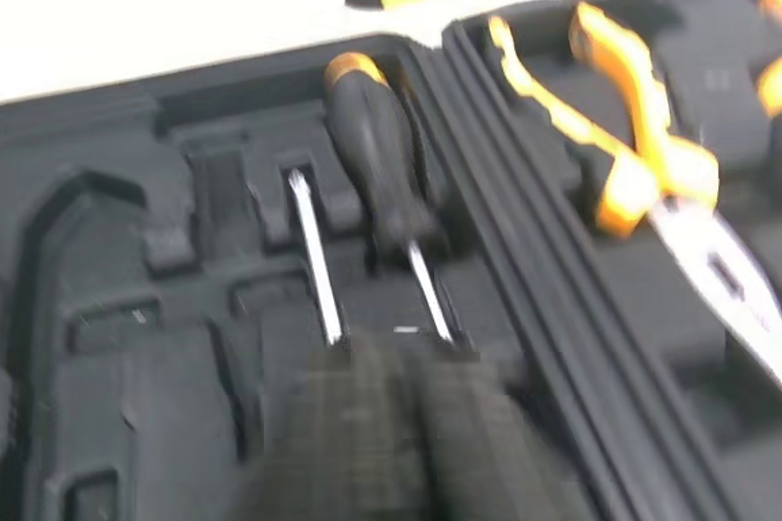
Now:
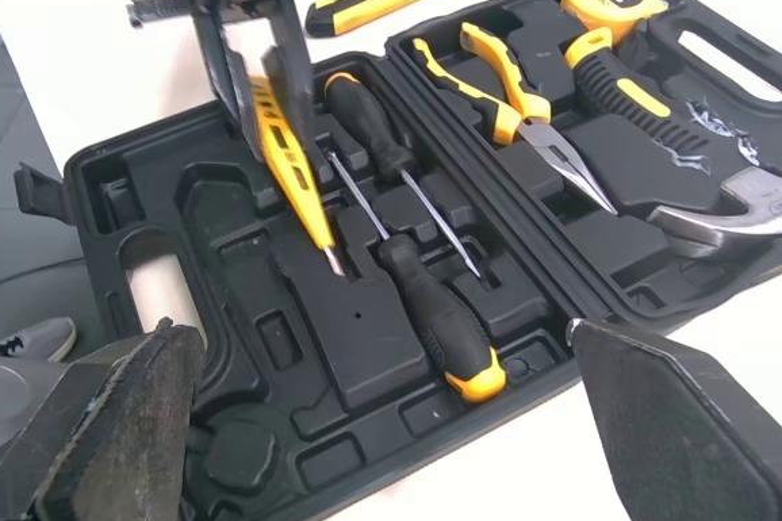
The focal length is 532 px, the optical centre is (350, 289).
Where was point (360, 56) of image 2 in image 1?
[398, 41]
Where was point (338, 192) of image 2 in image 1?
[300, 262]
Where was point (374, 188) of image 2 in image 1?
[361, 268]
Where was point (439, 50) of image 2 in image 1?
[531, 49]
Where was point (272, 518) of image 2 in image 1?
out of view
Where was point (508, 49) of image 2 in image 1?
[651, 59]
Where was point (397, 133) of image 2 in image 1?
[421, 176]
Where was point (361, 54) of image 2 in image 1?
[401, 39]
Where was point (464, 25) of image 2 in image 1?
[581, 9]
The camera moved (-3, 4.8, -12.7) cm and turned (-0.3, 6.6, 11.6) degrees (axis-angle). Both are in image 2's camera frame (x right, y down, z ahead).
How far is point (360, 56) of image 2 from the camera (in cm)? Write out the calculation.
In image 1: (398, 41)
Lens distortion: small
Without the rotation = (398, 41) rotated by (0.3, -6.6, -11.6) degrees = (286, 39)
Parallax in x = 286 - 360 = -74 px
Pixels from centre = 286 - 350 = -64 px
Depth = (focal length · move right - pixels from centre · move ahead) / parallax = (532 · (-3) - (-64) · (-12.7)) / (-74) = (-1596 - 812.8) / (-74) = -2408.8 / (-74) = 32.6 cm
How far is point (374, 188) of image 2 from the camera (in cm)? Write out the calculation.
In image 1: (361, 268)
Lens distortion: small
Without the rotation = (361, 268) rotated by (0.3, -6.6, -11.6) degrees = (295, 270)
Parallax in y = 270 - 188 = 82 px
Pixels from centre = 270 - 289 = -19 px
Depth = (focal length · move down - pixels from centre · move ahead) / parallax = (532 · 4.8 - (-19) · (-12.7)) / 82 = (2553.6 - 241.3) / 82 = 2312.3 / 82 = 28.2 cm
